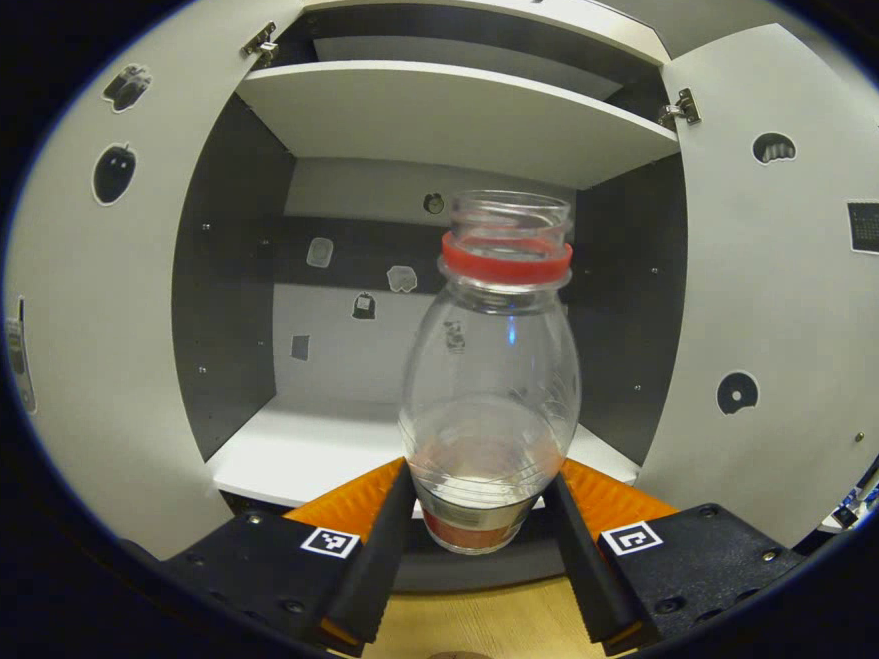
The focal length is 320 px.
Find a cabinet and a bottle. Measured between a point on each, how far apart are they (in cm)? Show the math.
Cabinet: pixel (450, 119), depth ≈ 31.9 cm
Bottle: pixel (491, 389), depth ≈ 8.6 cm
Difference across the image ≈ 27.6 cm
Depth difference = 31.9 - 8.6 = 23.3 cm
Total distance = sqrt(difference across the image^2 + depth difference^2) = sqrt(27.6^2 + 23.3^2) = 36.1 cm
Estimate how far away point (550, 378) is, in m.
0.089
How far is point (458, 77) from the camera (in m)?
0.229
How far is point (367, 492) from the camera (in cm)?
10.2
